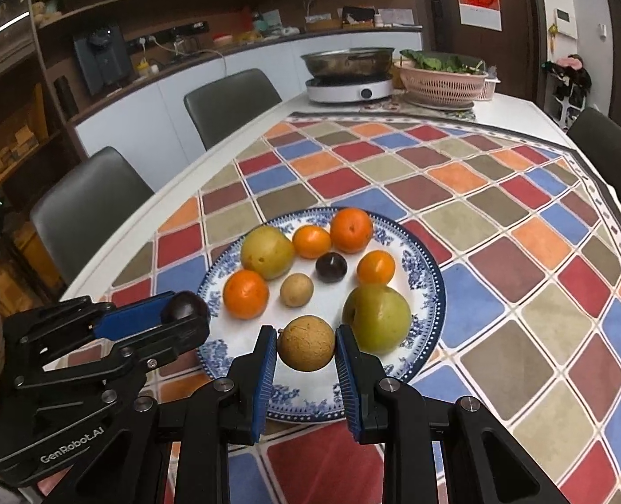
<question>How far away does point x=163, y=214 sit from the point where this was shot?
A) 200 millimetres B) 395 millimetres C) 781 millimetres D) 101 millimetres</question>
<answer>B</answer>
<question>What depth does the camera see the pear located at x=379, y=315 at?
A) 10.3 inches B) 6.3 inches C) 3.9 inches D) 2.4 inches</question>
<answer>B</answer>
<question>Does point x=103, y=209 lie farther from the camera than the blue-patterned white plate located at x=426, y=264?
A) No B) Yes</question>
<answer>B</answer>
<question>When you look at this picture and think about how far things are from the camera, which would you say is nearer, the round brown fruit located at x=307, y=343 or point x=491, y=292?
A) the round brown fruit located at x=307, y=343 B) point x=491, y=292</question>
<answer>A</answer>
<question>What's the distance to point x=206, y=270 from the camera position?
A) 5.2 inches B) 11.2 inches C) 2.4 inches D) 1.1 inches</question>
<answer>B</answer>
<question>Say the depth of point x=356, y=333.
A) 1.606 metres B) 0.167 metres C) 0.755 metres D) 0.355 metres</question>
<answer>B</answer>
